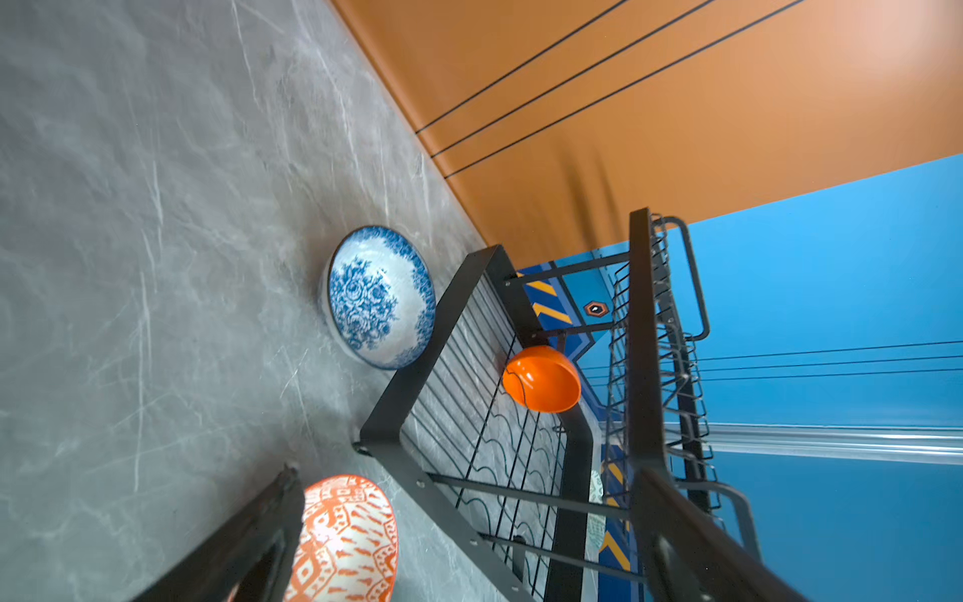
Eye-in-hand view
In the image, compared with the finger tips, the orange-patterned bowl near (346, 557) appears lower.
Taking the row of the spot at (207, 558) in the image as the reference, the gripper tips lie above it.
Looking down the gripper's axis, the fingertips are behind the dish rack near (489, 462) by 24.5 centimeters.
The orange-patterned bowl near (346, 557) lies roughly 24.0 centimeters from the fingertips.
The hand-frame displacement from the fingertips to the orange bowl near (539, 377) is 11.1 centimeters to the right, 24.3 centimeters down and 34.0 centimeters forward.
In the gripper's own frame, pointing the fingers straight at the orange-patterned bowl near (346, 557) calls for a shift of 9.5 centimeters to the left and 20.2 centimeters down.
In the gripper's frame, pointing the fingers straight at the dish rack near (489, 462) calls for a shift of 3.0 centimeters to the right and 29.7 centimeters down.
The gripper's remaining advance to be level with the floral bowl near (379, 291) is 24.6 centimeters.
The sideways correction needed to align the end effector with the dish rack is 3.0 centimeters to the right.
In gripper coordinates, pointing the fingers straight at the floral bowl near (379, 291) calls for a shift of 8.7 centimeters to the left and 6.1 centimeters down.
